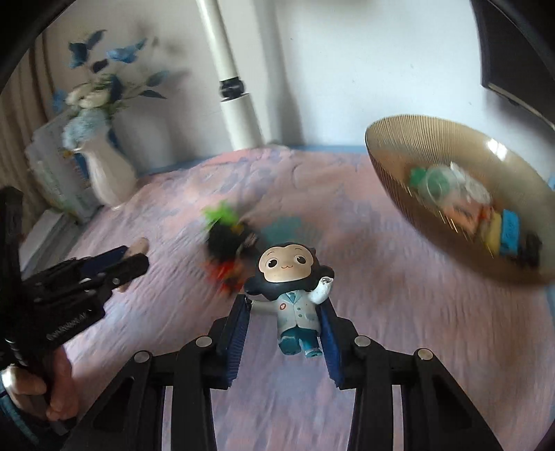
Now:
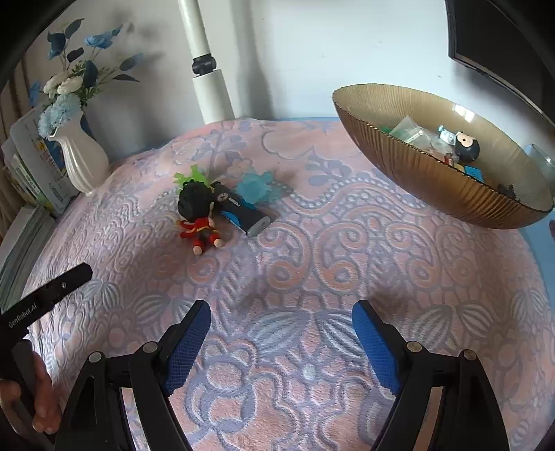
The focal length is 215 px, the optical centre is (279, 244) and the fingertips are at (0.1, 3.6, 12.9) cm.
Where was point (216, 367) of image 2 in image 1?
[236, 408]
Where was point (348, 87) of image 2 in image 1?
[380, 122]
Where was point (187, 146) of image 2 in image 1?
[215, 174]
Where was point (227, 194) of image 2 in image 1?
[255, 236]
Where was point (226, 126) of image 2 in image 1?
[255, 154]
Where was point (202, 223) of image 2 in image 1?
[229, 267]
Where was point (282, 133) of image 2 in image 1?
[311, 167]
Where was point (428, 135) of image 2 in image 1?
[459, 175]
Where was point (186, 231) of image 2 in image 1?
[213, 273]
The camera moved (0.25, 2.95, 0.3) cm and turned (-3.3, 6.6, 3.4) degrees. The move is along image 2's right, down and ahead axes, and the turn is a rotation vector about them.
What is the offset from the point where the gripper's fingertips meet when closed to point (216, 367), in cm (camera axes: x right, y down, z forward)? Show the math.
Match in image 1: (236, 408)
Lens distortion: too large to triangulate
Depth by eye ≈ 10.6 cm
Right of the camera ≈ -3.6 cm
Down from the camera ≈ 7.2 cm
Offset = (right, down, depth) - fingertips = (-3.6, 7.2, 10.6) - (0.1, 3.6, 12.9) = (-3.7, 3.6, -2.3) cm
Is that point where the fingertips would close? no
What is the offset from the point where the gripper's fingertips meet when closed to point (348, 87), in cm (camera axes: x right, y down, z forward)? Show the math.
Match in image 1: (380, 122)
Lens distortion: too large to triangulate
Depth by eye ≈ 19.4 cm
Right of the camera ≈ 8.2 cm
Down from the camera ≈ -18.6 cm
Offset = (right, down, depth) - fingertips = (8.2, -18.6, 19.4) - (0.1, 3.6, 12.9) = (8.1, -22.2, 6.5) cm
Is that point where the fingertips would close? no
